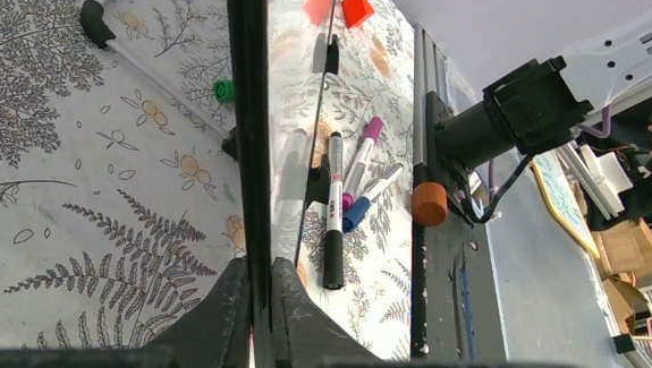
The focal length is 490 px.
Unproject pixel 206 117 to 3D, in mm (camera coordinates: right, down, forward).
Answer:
(-71, -39, 284)

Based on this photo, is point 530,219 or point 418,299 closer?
point 418,299

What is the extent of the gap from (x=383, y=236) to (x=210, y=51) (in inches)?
7.41

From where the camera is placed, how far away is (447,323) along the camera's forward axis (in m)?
0.40

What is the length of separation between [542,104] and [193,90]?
1.164 feet

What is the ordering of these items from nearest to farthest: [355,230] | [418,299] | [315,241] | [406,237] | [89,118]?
[89,118], [315,241], [355,230], [418,299], [406,237]

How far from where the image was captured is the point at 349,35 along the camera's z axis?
54.1 cm

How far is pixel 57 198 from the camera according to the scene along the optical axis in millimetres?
184

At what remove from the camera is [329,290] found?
0.30 m

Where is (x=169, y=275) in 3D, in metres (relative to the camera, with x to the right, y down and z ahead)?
(-0.070, 0.041, 0.209)

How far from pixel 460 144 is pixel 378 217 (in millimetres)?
207

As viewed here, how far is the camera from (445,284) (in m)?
0.43

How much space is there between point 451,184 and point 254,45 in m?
0.48

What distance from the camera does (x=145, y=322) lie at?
188mm

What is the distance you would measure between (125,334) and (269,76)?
5.50 inches

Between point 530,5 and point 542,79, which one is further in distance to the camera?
point 530,5

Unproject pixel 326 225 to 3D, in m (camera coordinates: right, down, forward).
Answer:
(-0.001, 0.028, 0.327)

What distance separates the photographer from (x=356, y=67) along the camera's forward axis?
0.51 metres

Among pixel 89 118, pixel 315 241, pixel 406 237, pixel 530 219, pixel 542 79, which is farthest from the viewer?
pixel 530 219

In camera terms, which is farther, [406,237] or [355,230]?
[406,237]

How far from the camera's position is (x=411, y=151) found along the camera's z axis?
0.52m

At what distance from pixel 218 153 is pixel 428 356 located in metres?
0.20

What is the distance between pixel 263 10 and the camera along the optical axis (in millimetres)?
75
